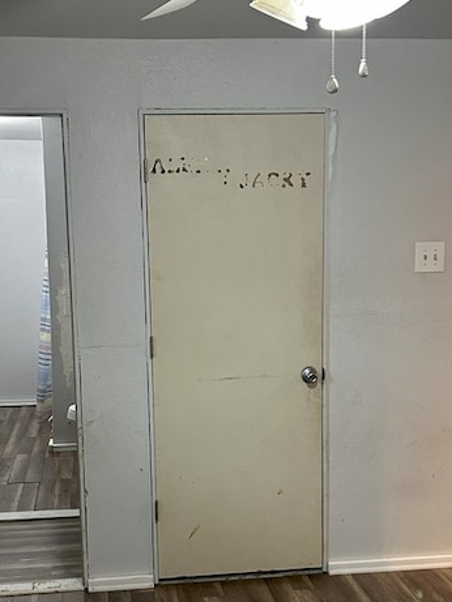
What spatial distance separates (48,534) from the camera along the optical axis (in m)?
3.72

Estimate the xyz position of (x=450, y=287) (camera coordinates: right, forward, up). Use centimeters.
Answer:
(95, 329, 5)

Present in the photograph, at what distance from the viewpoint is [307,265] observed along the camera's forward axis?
3.19 m

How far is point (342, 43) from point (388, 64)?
0.68 ft

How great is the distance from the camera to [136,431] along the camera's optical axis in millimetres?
3146

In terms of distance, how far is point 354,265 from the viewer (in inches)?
127

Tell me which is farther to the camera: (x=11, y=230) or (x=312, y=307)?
(x=11, y=230)

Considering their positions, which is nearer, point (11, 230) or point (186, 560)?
point (186, 560)

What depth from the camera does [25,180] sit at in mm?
6429

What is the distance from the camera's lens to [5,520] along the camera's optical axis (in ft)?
12.9

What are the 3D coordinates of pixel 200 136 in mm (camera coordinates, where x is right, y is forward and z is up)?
(-104, 3084, 651)

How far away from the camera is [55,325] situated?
5328 millimetres

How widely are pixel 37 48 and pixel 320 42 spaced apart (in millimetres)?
1113

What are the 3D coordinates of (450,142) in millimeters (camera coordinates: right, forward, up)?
(923, 3238, 647)

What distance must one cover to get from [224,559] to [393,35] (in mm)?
2269

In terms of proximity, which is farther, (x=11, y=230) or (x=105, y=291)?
(x=11, y=230)

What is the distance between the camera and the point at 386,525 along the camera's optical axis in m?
3.33

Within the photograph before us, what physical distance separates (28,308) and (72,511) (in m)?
2.82

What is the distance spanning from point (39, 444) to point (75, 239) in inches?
106

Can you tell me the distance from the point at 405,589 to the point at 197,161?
1.97 meters

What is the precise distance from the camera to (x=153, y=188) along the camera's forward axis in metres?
3.07
